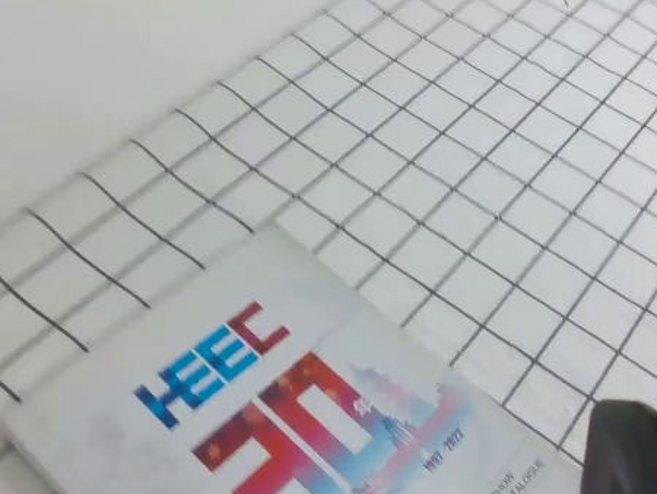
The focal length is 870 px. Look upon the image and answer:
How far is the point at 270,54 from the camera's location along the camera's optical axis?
0.739m

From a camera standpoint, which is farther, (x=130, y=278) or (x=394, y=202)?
(x=394, y=202)

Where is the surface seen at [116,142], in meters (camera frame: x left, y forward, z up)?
(0.154, 0.631, 0.076)

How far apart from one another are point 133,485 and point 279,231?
0.215m

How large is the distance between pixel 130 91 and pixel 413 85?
0.260 metres

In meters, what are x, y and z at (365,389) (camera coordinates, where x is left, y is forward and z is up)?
(-0.023, 0.535, -0.087)

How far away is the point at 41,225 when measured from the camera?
22.84 inches

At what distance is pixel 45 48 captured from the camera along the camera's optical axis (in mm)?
510

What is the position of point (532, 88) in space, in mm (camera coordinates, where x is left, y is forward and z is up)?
(-182, 785, 142)

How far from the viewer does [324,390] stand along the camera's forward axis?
529 mm

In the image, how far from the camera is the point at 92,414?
49.2 centimetres

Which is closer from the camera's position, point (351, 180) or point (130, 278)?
point (130, 278)

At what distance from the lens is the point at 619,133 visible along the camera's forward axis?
0.765 meters

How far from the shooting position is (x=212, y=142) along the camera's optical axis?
26.05 inches

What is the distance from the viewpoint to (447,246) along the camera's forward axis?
641 millimetres

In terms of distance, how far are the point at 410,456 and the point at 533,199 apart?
266mm

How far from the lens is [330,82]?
2.411 ft

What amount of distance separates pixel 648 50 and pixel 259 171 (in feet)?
1.446

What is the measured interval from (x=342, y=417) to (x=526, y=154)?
12.32 inches

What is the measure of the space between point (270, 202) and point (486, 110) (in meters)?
0.230
